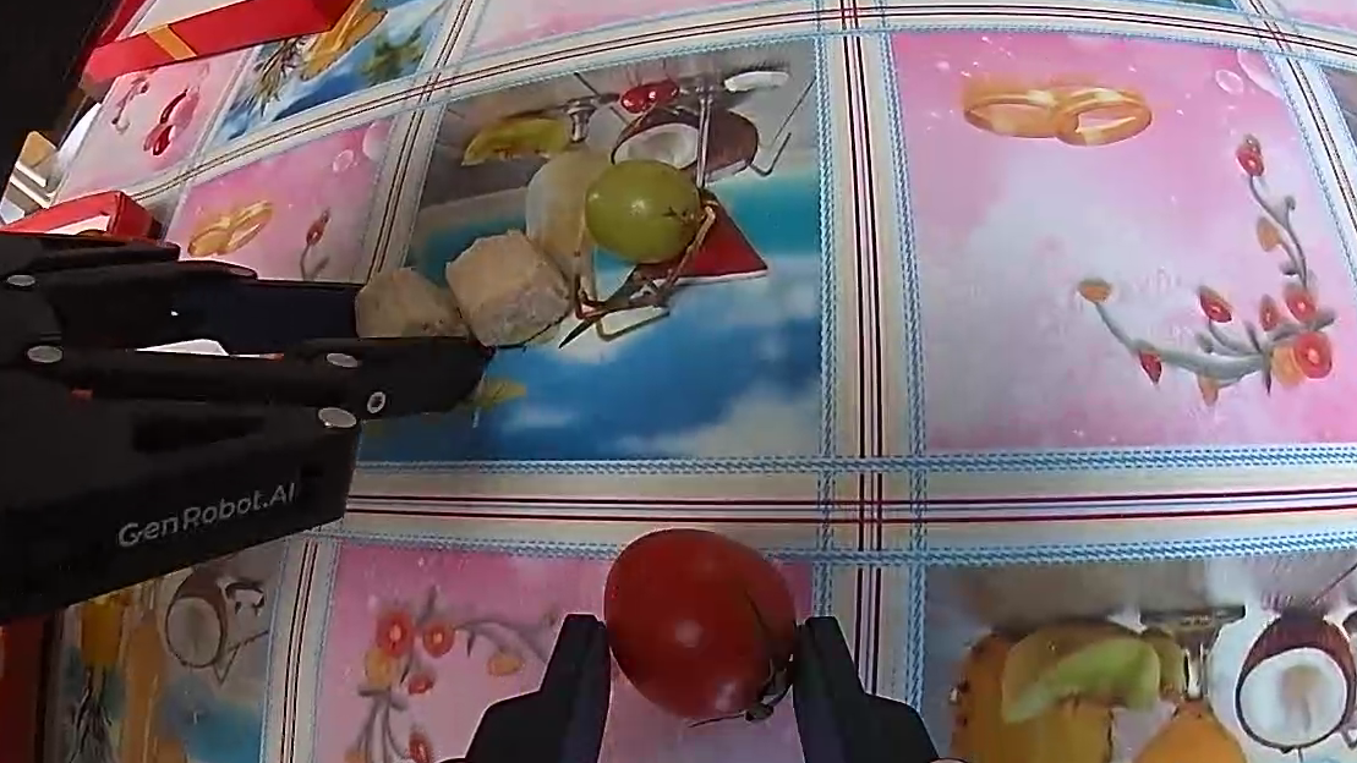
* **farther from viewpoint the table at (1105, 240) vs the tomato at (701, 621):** table
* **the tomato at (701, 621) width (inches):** 1.2
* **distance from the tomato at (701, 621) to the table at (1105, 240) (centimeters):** 13.2
